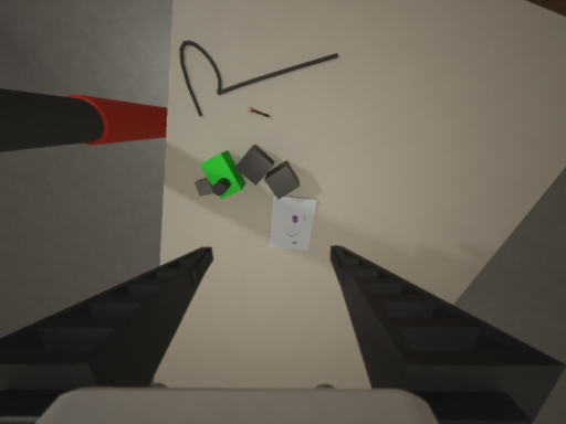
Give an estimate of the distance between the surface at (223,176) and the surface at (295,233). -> 21.7 centimetres
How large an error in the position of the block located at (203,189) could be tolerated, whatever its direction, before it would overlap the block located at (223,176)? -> 1.0 centimetres
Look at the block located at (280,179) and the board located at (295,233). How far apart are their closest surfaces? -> 1.1 centimetres
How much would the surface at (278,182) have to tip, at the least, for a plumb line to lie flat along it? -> 90°
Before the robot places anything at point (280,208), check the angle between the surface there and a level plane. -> 0°
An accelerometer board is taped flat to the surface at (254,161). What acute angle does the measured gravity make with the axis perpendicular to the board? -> 0°
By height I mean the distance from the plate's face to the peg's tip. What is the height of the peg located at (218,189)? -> 4.0 centimetres
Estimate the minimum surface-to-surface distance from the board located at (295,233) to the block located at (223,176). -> 6.6 centimetres
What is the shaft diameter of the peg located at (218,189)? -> 2.4 centimetres
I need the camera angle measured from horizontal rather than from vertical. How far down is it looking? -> 67°
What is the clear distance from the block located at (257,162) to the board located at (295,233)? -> 4.8 centimetres
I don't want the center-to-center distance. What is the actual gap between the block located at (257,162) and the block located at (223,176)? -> 1.0 centimetres
